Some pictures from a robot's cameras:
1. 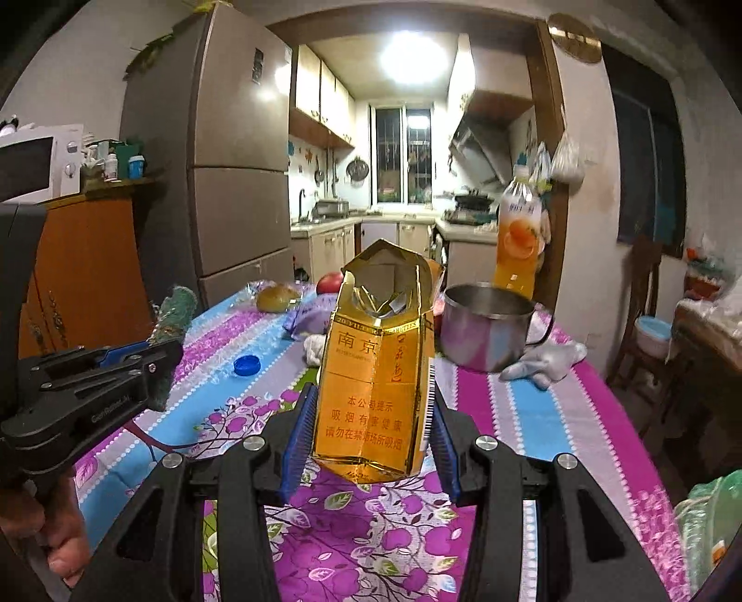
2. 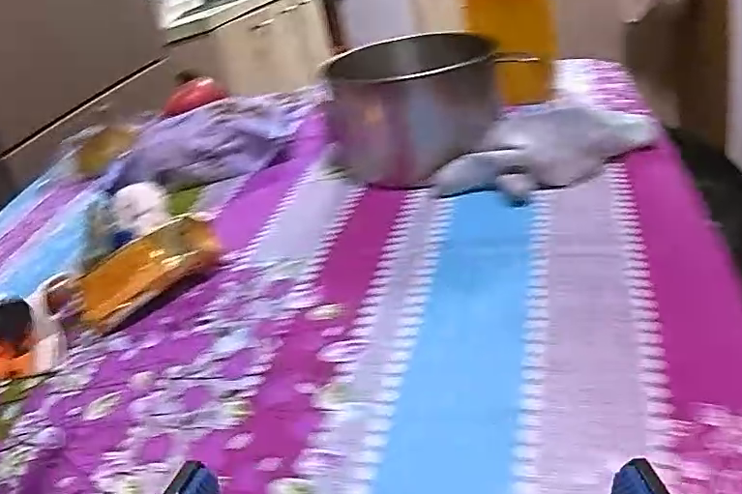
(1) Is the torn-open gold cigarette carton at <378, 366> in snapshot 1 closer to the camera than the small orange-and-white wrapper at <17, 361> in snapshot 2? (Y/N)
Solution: Y
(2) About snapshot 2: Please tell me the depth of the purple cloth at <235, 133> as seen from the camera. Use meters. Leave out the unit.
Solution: 0.502
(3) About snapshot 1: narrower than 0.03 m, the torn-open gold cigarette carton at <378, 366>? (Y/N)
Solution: N
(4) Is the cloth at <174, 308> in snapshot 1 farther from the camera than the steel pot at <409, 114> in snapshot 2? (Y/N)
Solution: N
